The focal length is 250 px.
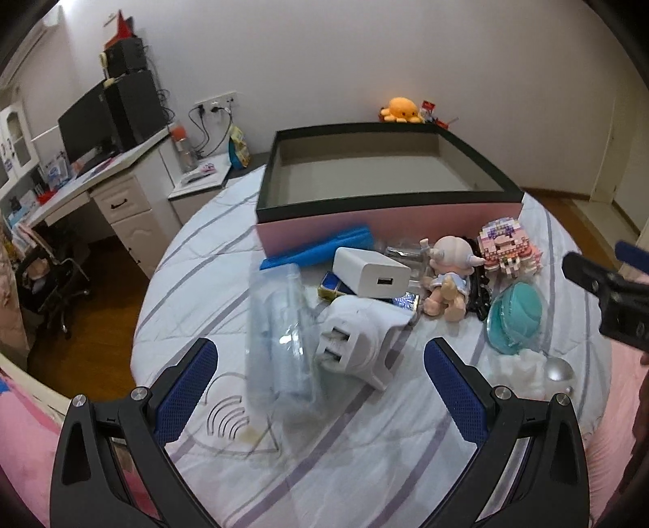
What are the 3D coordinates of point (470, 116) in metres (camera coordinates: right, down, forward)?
(0.936, -0.929, 1.120)

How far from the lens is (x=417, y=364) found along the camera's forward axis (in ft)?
0.508

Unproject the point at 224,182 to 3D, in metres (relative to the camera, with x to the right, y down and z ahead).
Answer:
(-0.431, -0.391, 1.045)

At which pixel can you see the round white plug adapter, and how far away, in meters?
(357,341), 0.121 meters

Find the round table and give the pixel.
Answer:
(365,467)

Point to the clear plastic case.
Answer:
(279, 337)

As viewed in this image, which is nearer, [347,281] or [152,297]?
[347,281]

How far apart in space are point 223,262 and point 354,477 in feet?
0.727

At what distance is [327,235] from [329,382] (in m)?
0.124

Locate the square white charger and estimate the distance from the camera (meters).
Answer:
(371,272), 0.159 meters

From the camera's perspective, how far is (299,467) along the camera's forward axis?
115 millimetres

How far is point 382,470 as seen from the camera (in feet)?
0.355

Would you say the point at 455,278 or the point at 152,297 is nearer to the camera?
the point at 455,278

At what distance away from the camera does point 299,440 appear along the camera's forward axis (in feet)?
0.419

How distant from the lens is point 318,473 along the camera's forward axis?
0.366 ft

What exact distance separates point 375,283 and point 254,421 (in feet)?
0.401

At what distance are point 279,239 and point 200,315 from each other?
9.9 centimetres

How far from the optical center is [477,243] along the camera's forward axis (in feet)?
0.695

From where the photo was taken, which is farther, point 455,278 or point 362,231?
point 362,231

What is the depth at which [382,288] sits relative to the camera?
164mm

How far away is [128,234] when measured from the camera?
0.953 metres
